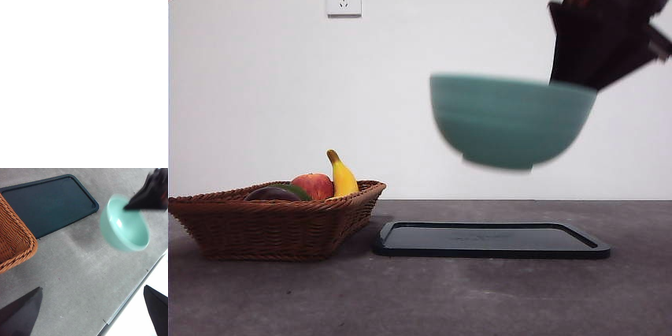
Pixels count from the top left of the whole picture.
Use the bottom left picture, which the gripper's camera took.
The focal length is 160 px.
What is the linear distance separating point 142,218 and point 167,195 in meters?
0.08

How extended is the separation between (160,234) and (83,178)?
364mm

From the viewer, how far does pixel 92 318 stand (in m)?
0.36

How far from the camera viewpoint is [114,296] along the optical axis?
402mm

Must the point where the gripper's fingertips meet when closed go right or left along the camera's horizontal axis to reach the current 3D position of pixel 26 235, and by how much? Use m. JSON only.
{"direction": "left", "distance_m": 0.122}

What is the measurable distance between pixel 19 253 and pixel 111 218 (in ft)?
0.73

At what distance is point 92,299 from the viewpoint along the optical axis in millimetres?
377

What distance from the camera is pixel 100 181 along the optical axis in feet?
2.03

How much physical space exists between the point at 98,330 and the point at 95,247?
0.21m

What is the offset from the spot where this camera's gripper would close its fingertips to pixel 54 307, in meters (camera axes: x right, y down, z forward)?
(-0.071, 0.087, 0.214)

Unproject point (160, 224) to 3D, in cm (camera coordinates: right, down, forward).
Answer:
(31.4, -11.3, 63.9)

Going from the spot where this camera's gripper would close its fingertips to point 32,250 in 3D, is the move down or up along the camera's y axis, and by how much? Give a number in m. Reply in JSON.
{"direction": "up", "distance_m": 0.032}

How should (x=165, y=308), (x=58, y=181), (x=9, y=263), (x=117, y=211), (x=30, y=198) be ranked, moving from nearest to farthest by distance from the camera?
(x=165, y=308) → (x=9, y=263) → (x=117, y=211) → (x=30, y=198) → (x=58, y=181)

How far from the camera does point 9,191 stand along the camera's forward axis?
0.43 m

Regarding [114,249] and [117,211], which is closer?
[117,211]

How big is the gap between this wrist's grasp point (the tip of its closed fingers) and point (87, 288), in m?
0.27

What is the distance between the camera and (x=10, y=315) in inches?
3.37

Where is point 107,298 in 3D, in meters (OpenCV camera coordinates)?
(0.059, 0.116, 0.392)

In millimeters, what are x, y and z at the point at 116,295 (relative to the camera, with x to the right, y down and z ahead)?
(82, 111, 405)

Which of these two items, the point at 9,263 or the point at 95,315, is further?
the point at 95,315

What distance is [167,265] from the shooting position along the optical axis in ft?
1.75

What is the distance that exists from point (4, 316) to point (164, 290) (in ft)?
1.61

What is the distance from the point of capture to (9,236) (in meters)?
0.35

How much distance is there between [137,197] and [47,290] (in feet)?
0.92

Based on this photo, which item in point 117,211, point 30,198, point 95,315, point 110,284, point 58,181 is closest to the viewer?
point 95,315

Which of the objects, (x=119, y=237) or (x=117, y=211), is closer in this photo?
(x=119, y=237)

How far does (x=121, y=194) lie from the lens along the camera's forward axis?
0.63m
